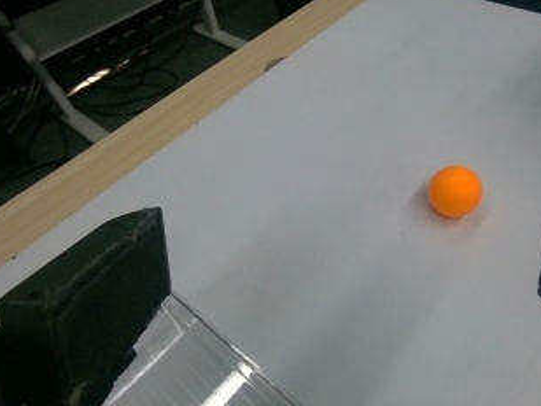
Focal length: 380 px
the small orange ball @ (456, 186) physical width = 0.038 metres.
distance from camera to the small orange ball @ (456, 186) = 0.278 metres.
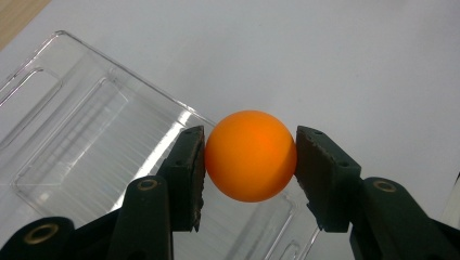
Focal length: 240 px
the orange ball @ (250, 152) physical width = 0.034 metres.
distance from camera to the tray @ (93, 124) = 0.248 metres.
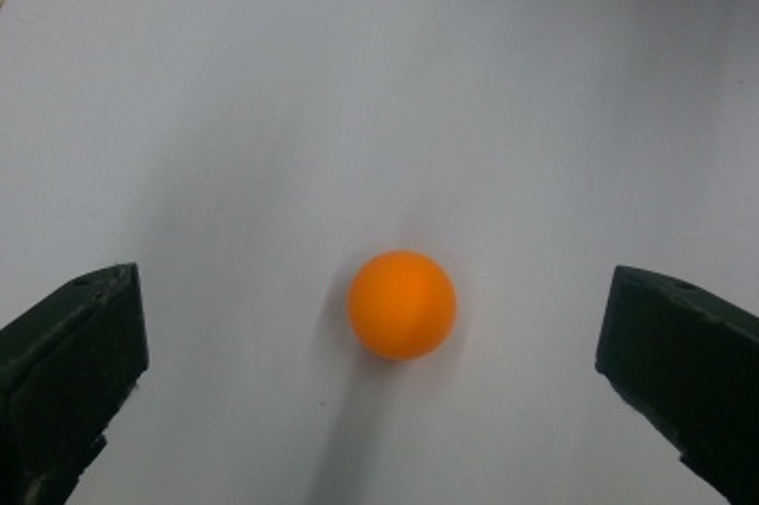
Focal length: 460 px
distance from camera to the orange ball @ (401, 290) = 0.153 metres.
